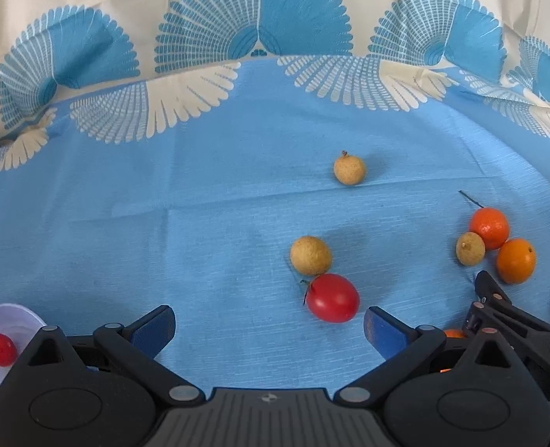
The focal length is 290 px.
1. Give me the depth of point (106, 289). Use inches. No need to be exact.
8 inches
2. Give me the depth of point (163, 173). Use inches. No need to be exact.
10 inches
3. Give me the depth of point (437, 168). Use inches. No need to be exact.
10 inches
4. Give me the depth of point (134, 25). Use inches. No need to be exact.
11 inches
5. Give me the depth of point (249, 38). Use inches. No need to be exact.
13 inches
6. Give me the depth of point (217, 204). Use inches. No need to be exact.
9 inches
